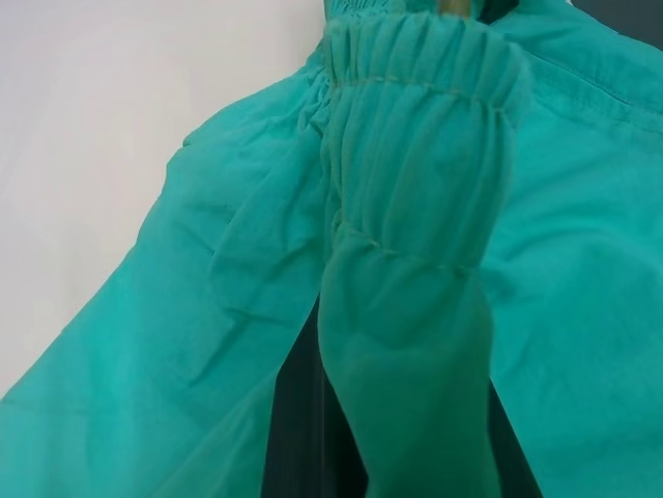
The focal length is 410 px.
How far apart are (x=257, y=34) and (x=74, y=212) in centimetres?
14.5

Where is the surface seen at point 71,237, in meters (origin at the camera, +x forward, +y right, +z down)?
(0.209, -0.134, -0.007)

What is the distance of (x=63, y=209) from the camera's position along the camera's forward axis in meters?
0.217

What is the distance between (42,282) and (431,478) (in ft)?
0.692

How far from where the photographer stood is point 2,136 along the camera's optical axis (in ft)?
0.806

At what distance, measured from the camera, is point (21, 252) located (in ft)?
0.694

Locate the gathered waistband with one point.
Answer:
(414,156)

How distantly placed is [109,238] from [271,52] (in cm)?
13.6

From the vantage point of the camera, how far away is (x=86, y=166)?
22.6cm

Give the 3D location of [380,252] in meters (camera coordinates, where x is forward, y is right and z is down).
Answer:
(0.063, 0.008, 0.000)

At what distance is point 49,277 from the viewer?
0.201 metres

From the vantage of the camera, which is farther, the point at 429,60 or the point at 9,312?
the point at 9,312

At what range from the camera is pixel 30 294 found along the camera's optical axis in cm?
20.0

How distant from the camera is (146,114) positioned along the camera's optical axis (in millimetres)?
232

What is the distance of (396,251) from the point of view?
64 millimetres

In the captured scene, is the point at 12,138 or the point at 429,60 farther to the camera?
the point at 12,138
